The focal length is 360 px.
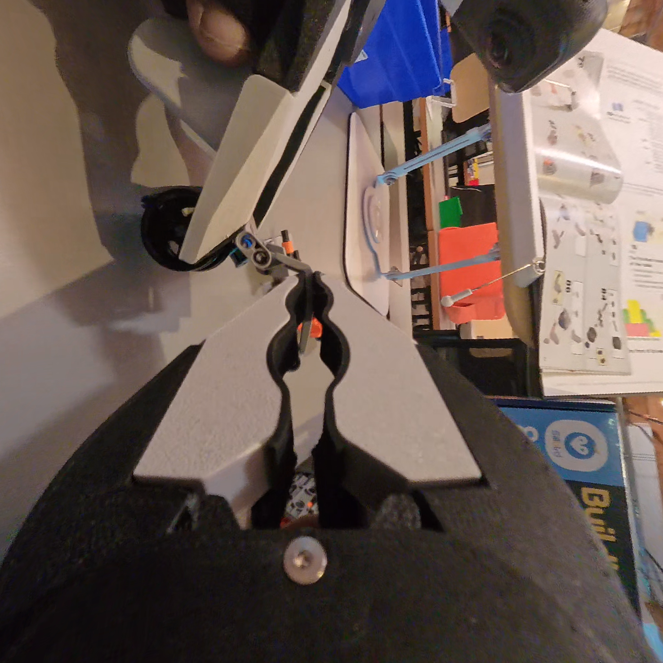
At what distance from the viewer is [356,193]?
415 millimetres

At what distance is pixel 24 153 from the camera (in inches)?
4.40

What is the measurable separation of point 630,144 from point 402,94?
0.276 metres

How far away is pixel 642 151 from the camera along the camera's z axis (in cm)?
44.4

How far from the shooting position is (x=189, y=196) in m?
0.129

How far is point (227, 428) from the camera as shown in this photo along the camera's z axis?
7.2 centimetres

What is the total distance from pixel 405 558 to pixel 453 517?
0.013m

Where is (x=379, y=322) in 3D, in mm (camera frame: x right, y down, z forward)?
(13, -3, 104)

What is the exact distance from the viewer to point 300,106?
0.119m

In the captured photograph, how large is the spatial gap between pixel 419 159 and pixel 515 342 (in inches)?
41.45

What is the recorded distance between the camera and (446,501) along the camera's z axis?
0.210ft

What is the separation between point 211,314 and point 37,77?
11.7cm

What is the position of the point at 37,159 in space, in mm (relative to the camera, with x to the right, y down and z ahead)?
(-102, -60, 115)

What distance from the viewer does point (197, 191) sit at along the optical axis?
13.1 cm

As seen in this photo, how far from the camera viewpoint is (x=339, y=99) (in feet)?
1.282

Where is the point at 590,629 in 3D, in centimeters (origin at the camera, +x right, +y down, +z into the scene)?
(3.3, 3.8, 5.1)

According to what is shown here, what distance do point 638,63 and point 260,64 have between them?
1.968 feet
